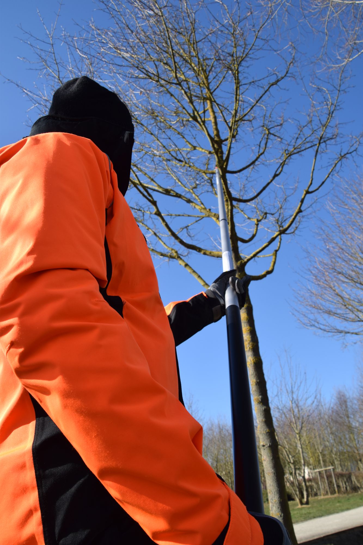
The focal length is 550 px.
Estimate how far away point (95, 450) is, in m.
0.866
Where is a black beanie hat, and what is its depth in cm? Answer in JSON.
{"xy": [93, 121], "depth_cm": 131.2}
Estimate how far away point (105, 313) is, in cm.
93.9
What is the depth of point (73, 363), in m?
0.884
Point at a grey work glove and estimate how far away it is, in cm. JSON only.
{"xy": [221, 289], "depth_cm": 195.4}
